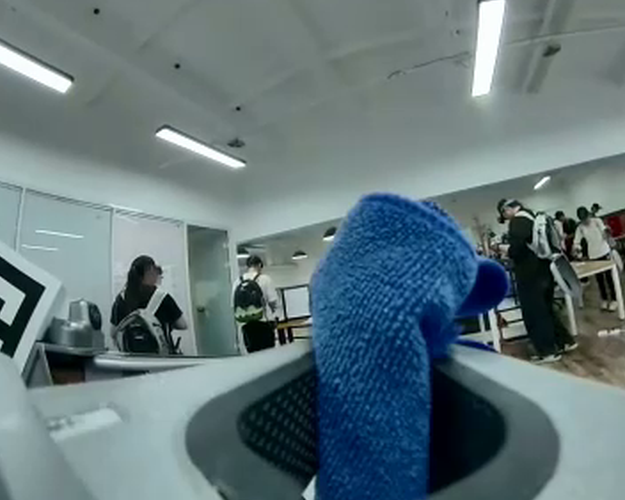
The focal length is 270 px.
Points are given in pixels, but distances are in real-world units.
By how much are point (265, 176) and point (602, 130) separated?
213.15 inches

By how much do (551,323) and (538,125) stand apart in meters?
2.716

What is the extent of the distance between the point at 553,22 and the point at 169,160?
5.233 m

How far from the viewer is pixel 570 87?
224.8 cm

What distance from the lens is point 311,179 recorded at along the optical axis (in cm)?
416.5

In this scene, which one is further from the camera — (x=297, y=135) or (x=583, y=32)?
(x=297, y=135)

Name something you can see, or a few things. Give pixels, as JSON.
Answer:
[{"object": "cloth", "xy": [386, 369]}]

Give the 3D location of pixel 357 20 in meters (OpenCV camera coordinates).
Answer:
(0.336, -2.269, 2.051)

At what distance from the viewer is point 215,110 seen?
3.287m

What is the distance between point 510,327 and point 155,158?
214.11 inches

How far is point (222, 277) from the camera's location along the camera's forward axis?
15.278 ft

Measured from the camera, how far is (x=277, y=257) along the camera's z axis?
5.727 m

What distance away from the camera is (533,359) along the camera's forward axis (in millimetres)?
2077

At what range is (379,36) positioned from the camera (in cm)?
222.3

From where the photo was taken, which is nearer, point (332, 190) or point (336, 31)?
point (336, 31)

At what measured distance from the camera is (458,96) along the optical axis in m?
3.021

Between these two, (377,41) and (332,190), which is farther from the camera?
(332,190)

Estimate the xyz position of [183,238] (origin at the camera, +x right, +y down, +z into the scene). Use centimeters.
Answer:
(-189.0, -13.1, 393.2)
